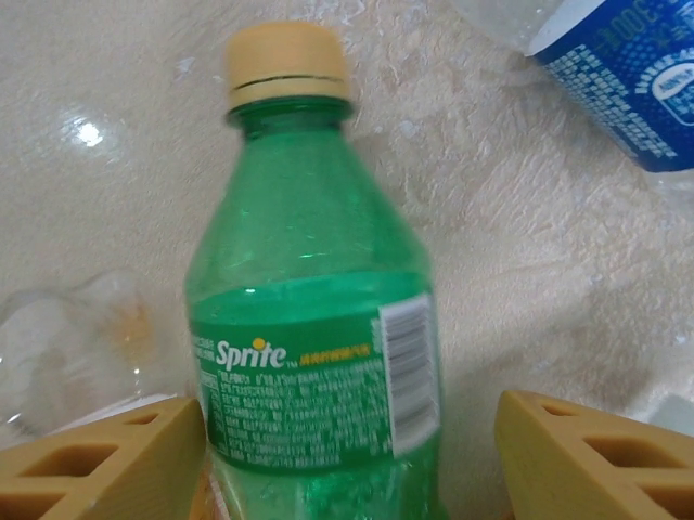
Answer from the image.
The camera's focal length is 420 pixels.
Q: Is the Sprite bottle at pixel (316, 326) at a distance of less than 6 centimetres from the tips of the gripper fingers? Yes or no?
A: Yes
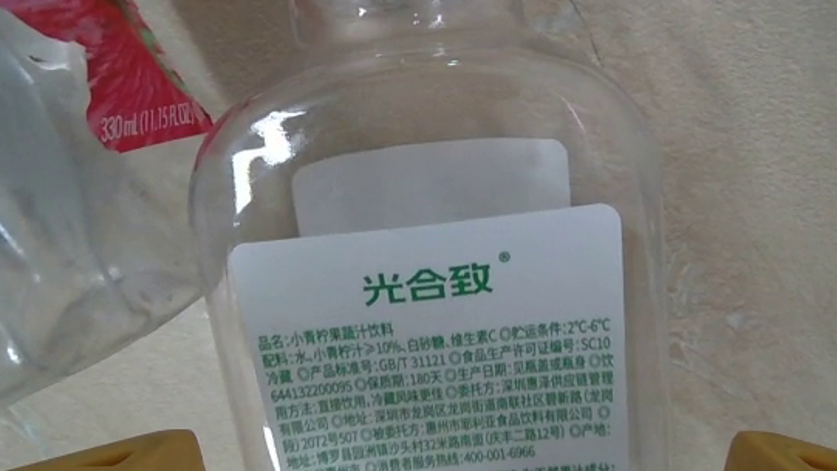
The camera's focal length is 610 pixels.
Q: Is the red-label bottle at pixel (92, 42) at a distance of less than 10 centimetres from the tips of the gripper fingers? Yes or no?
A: Yes
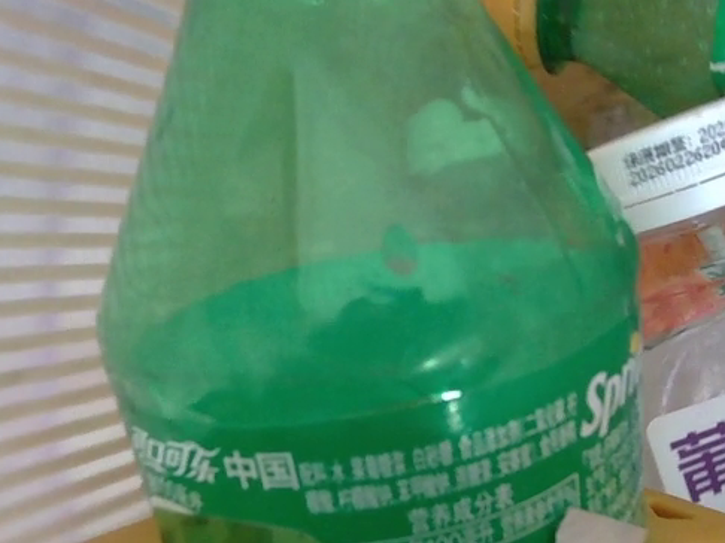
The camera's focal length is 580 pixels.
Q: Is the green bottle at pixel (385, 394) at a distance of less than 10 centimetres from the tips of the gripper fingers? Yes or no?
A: Yes
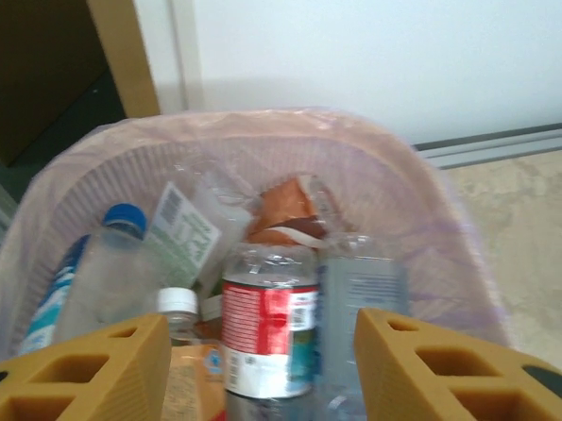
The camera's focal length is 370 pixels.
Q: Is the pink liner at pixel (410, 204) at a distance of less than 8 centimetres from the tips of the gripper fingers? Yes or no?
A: No
